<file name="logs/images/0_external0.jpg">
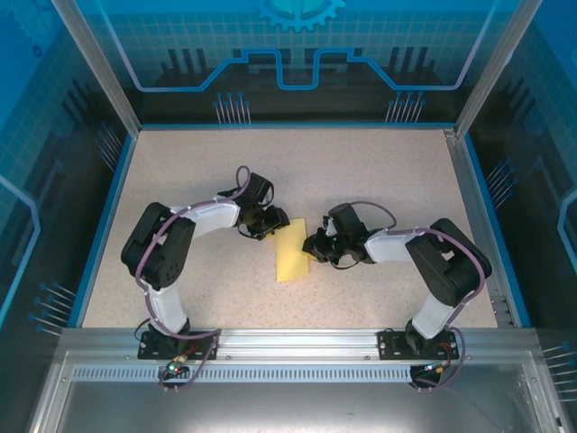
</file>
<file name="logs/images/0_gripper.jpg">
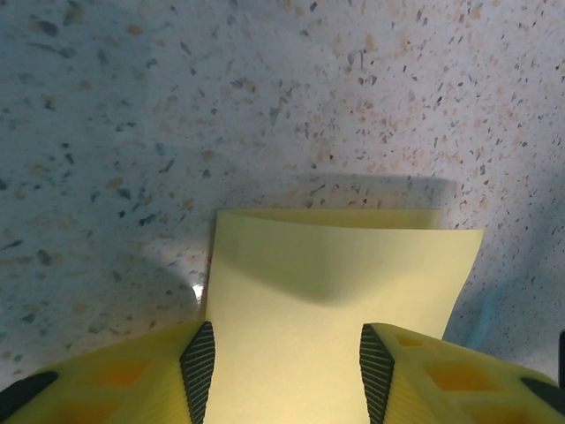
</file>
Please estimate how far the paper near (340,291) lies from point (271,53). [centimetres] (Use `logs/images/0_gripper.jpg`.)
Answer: They're about 8 cm apart.
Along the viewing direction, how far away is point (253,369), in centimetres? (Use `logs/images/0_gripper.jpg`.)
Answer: Point (253,369) sits about 11 cm away.
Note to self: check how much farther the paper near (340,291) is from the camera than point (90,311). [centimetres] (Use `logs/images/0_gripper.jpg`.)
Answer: Just about 3 cm.
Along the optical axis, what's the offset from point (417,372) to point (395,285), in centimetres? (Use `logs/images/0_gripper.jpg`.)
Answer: About 7 cm.
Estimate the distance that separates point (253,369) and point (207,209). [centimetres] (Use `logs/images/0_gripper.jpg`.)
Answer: 6 cm
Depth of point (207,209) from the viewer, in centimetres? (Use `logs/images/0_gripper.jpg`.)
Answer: Roughly 9 cm.
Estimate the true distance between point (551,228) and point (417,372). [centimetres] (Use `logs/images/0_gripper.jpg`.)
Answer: Around 18 cm, point to point.
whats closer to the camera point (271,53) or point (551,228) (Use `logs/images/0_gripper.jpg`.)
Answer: Point (271,53) is nearer the lens.
